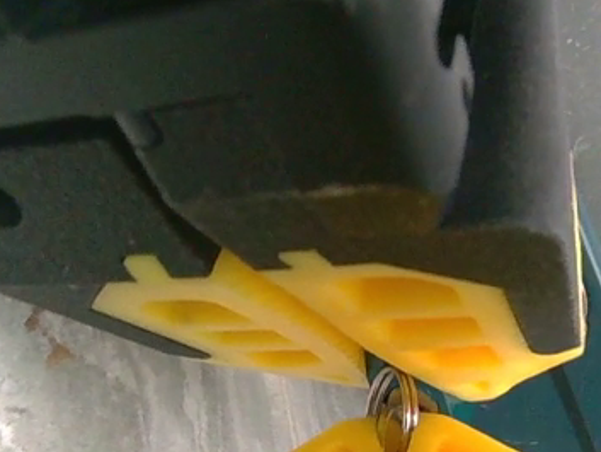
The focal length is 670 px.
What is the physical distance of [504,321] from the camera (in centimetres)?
6.1

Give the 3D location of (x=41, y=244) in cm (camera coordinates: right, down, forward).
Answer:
(-2.2, 0.2, 6.0)

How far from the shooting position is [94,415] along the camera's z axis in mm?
131

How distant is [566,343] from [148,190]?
0.145 ft

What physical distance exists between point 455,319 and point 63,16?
44 millimetres

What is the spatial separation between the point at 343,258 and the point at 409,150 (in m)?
0.01

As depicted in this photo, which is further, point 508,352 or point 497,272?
point 508,352

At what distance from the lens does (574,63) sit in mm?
118

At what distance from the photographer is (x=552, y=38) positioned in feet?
0.20

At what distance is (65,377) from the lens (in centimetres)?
13.0

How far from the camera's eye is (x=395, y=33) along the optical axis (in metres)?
0.03

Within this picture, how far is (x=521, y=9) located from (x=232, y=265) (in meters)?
0.04

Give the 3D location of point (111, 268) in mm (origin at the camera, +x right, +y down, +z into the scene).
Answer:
(-16, 4, 61)

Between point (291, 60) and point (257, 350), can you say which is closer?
point (291, 60)

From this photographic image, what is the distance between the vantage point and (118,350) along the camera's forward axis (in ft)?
0.45

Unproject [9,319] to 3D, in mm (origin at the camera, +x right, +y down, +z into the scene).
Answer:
(-52, 17, 127)

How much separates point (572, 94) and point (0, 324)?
4.37 inches

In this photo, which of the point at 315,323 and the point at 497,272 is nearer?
the point at 497,272

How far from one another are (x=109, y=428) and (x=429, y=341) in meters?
0.08

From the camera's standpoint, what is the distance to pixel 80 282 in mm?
64

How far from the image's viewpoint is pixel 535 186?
0.05 metres

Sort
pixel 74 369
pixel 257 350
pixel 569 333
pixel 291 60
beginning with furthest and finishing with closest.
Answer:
pixel 74 369
pixel 257 350
pixel 569 333
pixel 291 60

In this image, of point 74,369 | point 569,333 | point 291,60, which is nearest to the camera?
point 291,60
